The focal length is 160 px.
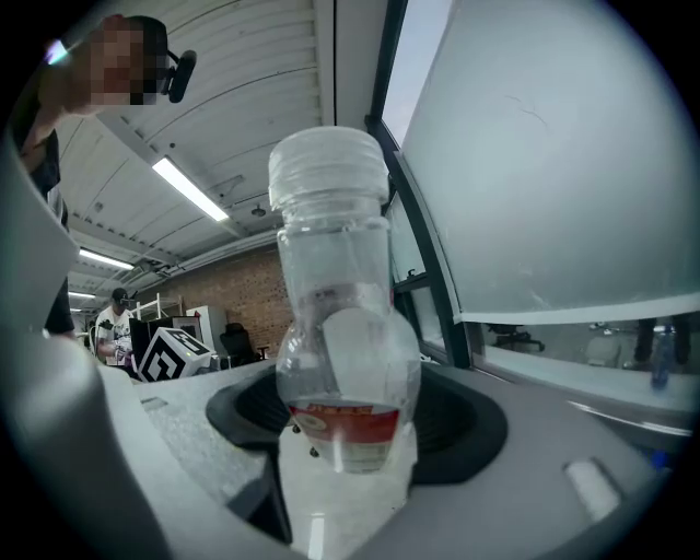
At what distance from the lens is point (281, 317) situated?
2.886 meters

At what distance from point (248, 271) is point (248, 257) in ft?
0.960

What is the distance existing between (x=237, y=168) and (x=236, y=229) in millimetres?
1303

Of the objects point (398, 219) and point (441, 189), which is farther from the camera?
point (398, 219)

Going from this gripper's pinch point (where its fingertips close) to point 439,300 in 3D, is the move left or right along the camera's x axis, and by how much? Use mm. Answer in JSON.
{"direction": "right", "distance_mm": 553}

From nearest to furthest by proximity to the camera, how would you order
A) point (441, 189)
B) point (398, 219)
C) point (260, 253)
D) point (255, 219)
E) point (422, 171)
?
point (441, 189) → point (422, 171) → point (398, 219) → point (255, 219) → point (260, 253)

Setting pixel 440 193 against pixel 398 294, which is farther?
pixel 398 294

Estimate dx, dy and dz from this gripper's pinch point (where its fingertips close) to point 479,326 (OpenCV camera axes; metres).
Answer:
(0.754, 0.221, 0.697)

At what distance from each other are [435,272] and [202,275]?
164.46 inches

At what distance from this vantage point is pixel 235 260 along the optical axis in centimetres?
295.8

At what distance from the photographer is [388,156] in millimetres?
1117

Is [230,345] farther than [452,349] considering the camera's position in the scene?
Yes

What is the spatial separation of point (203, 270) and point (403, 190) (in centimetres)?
400.3

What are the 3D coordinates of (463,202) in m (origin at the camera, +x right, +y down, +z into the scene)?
(0.562, -0.387, 0.695)

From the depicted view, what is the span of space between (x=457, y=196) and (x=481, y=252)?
0.312 m

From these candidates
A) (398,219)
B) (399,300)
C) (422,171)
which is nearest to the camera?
(422,171)

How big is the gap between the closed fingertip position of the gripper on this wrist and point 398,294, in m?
1.871

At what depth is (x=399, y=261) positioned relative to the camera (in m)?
1.705

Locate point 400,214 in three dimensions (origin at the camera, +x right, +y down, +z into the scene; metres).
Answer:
(0.447, -0.588, 1.409)

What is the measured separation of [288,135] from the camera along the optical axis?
1.414 metres

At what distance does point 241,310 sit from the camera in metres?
2.835

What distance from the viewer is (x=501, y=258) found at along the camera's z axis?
56.3 cm

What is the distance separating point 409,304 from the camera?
184.3 cm

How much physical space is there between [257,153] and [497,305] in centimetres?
255.2

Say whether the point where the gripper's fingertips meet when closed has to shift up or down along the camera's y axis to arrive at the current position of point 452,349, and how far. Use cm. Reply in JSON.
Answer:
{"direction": "down", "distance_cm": 38.3}

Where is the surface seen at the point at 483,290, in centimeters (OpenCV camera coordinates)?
(67.0, 5.5, 70.4)

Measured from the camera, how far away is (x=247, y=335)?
2541mm
